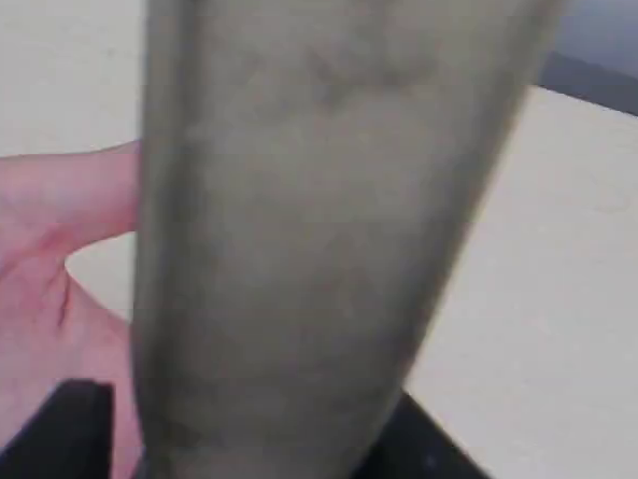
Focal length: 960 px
[request] What's the distance from my viewpoint to point <4, 153>, in meters?
[reply] 0.362
[request] Give me the range from the camera to point <561, 140>. [meters]
[reply] 0.388
[request] Estimate how far from the lens point <17, 175> is. [meters]
[reply] 0.189
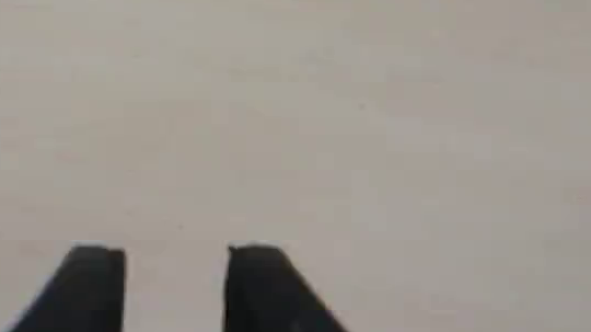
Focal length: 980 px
[request] What's the distance from my viewpoint to point <166, 262>, in meters?
[reply] 0.353
[request] Give me the range from the camera to point <450, 57>. [meters]
[reply] 0.525
[request] Estimate how far from the lens point <363, 103> is. [meters]
[reply] 0.469
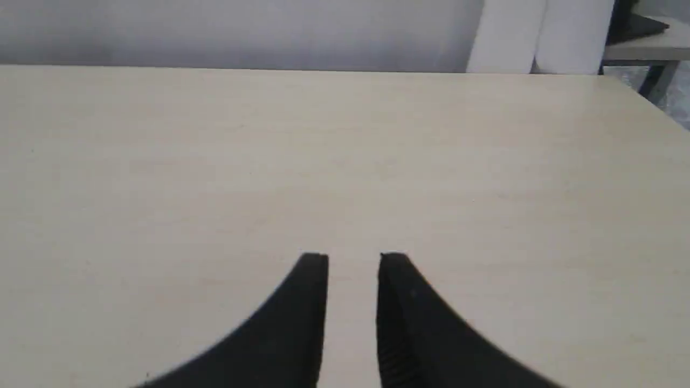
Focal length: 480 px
[request] What's the distance from my viewpoint to point <409, 35>, in meters?
[reply] 0.709
[request] Give me the range from the camera to point <144, 144>. [meters]
[reply] 0.487
[request] Estimate how far from the lens point <608, 95> is. [meters]
[reply] 0.693
